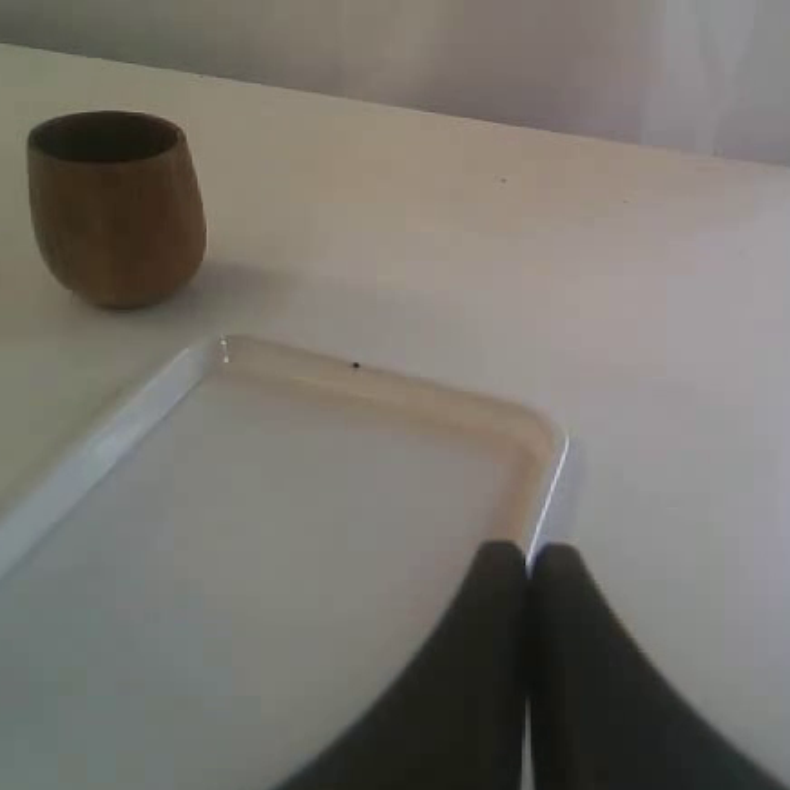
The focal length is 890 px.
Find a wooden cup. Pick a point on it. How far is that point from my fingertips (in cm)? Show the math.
Where the fingertips would meet: at (531, 643), depth ≈ 12.0 cm
Wooden cup: at (116, 205), depth ≈ 40.2 cm
Forward = object depth − fingertip depth = 40.2 − 12.0 = 28.2 cm
Right of the fingertips ≈ -18.1 cm
Down from the fingertips ≈ -11.7 cm
Total distance = √(forward² + right² + down²) = √(28.2² + (-18.1)² + (-11.7)²) = 35.5 cm
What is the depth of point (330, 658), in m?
0.290
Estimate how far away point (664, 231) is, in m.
0.588
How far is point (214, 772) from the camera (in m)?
0.255
